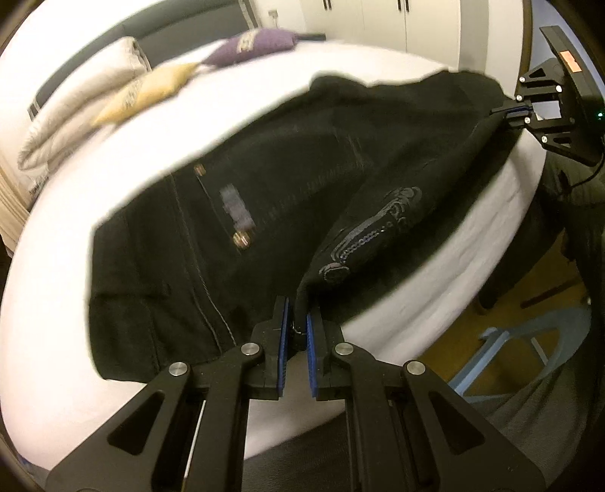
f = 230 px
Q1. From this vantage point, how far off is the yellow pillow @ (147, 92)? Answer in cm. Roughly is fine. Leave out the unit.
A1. 61

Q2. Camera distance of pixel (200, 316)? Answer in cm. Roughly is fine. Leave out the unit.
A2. 16

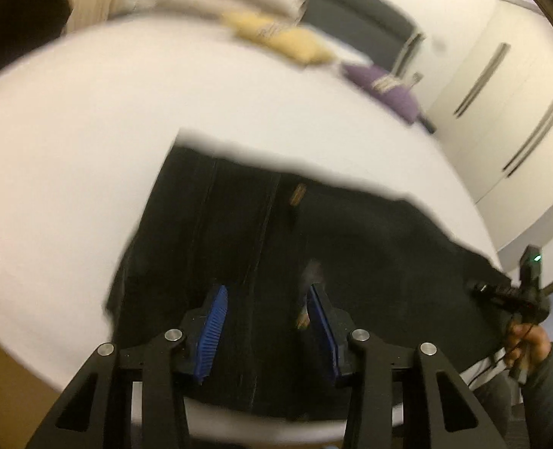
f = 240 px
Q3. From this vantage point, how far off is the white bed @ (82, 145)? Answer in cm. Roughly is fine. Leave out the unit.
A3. 22

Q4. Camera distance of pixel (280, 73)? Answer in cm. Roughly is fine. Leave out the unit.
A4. 61

